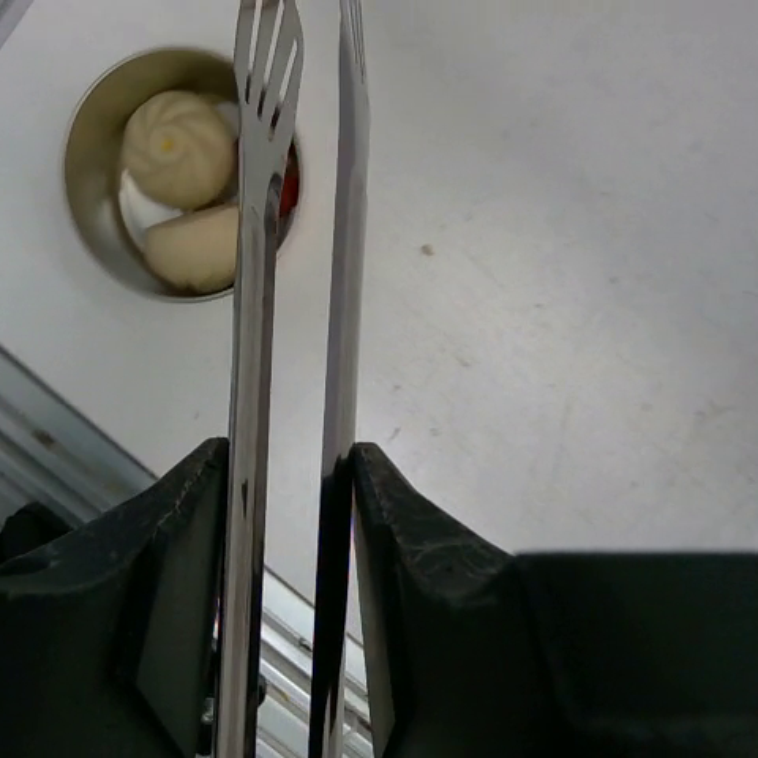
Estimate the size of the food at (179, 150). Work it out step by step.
Actual size ~ 5.6 cm
Edges: (138, 109), (222, 193)
Apparent size = sqrt((222 - 138)**2 + (193 - 109)**2) = 119 px
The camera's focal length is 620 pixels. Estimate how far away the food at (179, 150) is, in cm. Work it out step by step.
Depth = focal length * actual size / apparent size = 620 * 5.6 / 119 = 29.2 cm
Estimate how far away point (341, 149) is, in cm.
33.9
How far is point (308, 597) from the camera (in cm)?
39.2
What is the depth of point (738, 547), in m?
0.371
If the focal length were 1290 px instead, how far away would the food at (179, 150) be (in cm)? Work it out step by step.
Depth = focal length * actual size / apparent size = 1290 * 5.6 / 119 = 60.7 cm
